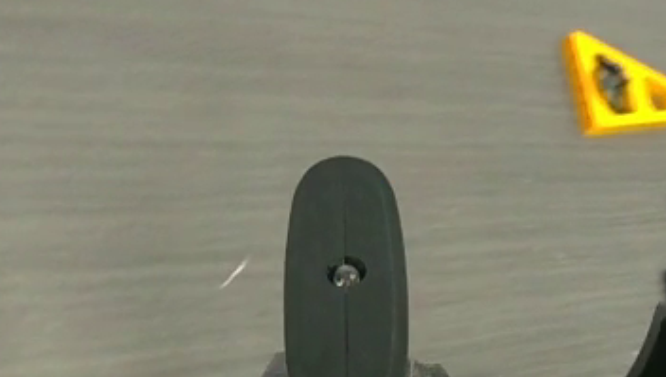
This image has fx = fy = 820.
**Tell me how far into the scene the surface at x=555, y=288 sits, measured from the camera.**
I'd say 58.8 centimetres.

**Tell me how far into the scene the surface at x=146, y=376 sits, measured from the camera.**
I'd say 43.7 centimetres.

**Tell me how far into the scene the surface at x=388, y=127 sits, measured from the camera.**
I'd say 59.4 centimetres.

